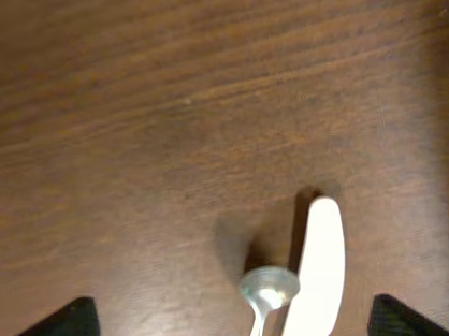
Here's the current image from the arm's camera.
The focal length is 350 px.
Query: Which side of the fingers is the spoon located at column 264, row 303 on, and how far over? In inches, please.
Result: 0.5 inches to the right
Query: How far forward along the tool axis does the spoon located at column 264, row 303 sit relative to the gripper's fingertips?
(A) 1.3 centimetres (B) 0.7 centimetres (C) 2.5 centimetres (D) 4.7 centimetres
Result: D
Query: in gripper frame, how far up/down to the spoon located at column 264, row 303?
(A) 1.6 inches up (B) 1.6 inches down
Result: B
